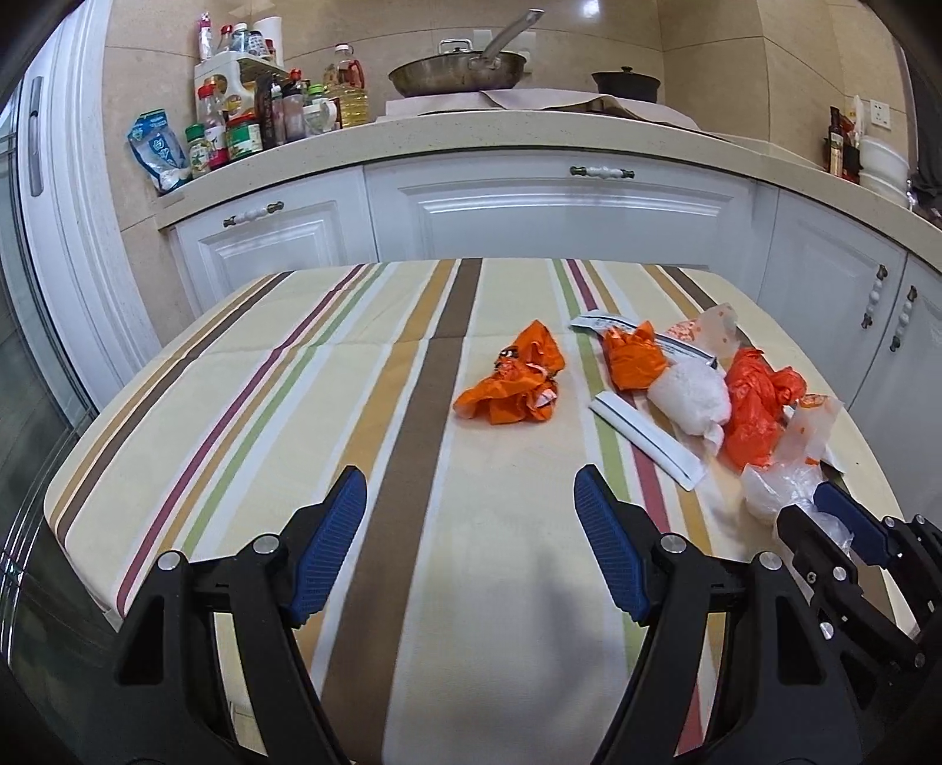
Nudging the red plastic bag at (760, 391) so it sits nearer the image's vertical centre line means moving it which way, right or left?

Left

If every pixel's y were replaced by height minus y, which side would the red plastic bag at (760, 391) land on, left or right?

Right

